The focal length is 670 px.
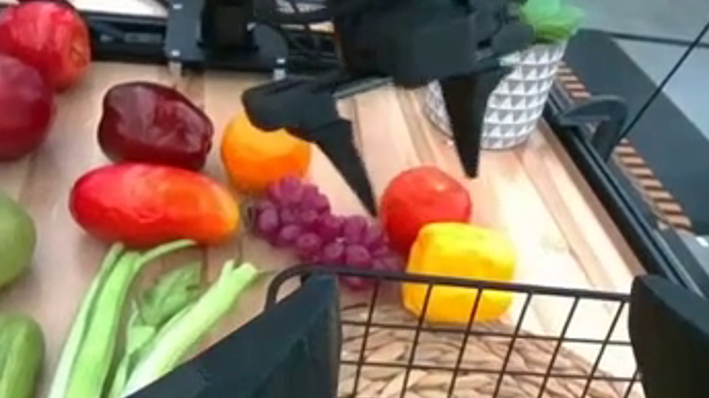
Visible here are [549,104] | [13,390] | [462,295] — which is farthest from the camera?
[549,104]

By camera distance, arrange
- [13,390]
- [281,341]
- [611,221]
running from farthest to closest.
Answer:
1. [611,221]
2. [13,390]
3. [281,341]

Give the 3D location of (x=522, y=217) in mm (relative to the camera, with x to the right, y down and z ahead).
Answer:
(163, 18, 629)

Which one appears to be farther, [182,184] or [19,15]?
[19,15]

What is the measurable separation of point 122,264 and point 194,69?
0.304 metres

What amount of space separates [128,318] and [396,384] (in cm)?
17.9

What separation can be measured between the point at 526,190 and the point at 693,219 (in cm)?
170.2

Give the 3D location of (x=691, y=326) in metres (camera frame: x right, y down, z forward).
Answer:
(0.043, 0.016, 0.081)

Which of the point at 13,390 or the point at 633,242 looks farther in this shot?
the point at 633,242

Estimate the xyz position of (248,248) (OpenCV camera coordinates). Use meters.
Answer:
(-0.081, 0.038, 0.535)

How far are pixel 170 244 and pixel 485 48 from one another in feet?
0.868

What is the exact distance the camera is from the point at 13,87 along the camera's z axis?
0.540 meters

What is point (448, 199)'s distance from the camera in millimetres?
530

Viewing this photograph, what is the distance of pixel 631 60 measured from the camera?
296.7 centimetres

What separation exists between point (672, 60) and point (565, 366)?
3007 mm

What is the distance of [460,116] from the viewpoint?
1.427 feet

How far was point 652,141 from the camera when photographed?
243.4 cm

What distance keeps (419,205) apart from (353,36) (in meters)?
0.178

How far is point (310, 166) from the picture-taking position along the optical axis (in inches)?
23.23

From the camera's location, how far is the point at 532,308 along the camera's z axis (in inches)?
21.11

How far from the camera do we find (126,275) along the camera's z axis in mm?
469

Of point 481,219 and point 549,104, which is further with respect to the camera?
point 549,104

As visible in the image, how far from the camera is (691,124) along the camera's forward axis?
8.523 feet
